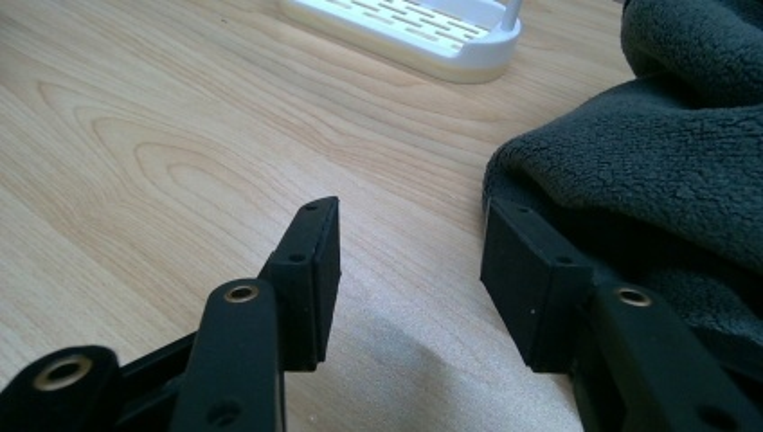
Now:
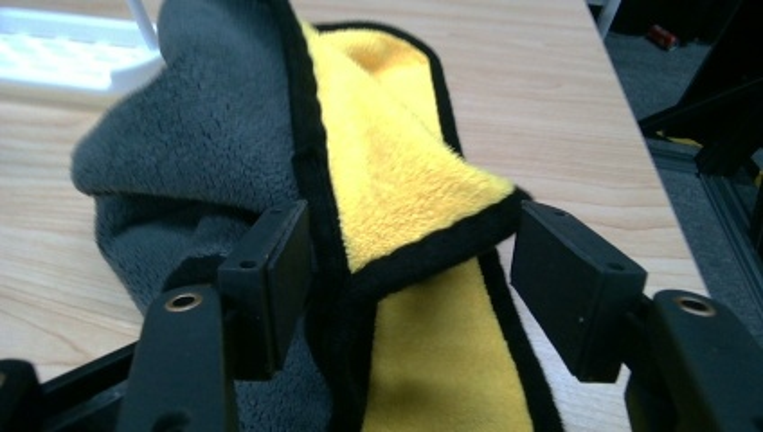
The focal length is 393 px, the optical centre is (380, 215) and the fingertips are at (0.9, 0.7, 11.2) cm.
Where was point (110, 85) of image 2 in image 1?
[456, 55]
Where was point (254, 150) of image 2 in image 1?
out of view
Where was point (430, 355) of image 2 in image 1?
out of view
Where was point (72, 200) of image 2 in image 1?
[428, 173]
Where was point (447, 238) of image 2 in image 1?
out of view
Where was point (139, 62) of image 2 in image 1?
[496, 39]
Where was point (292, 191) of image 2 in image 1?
out of view
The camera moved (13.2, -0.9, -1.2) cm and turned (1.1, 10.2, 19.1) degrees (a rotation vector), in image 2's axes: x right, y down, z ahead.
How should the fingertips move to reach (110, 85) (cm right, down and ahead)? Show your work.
Match in image 1: (456, 55)
Lens distortion: small
With the camera's turn undone = (456, 55) rotated by (-1.1, -10.2, -19.1) degrees = (332, 60)
Disparity in x = 332 - 110 = 222 px
Pixels from centre = 332 - 380 = -48 px
Depth = (focal length * move right - pixels from centre * move ahead) / disparity = (393 * 13.2 - (-48) * (-1.2)) / 222 = (5187.6 - 57.6) / 222 = 5130 / 222 = 23.1 cm
Right of the camera ≈ -16.1 cm
Down from the camera ≈ -7.8 cm
From the fingertips = (right, down, depth) - fingertips = (-16.1, -7.8, 23.1) - (0.9, 0.7, 11.2) = (-17.0, -8.5, 11.9) cm
Would closing now pinch that exact spot? no
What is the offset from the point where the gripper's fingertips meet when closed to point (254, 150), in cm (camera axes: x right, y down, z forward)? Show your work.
Match in image 1: out of view, so can't triangulate
Estimated depth ≈ 12.3 cm
Right of the camera = (x - centre x) * depth / focal length = (254 - 380) * 12.3 / 393 = -3.9 cm
Down from the camera = (y - centre y) * depth / focal length = (150 - 215) * 12.3 / 393 = -2.0 cm
From the fingertips = (right, down, depth) - fingertips = (-3.9, -2.0, 12.3) - (0.9, 0.7, 11.2) = (-4.8, -2.7, 1.1) cm
Would closing now pinch that exact spot? no
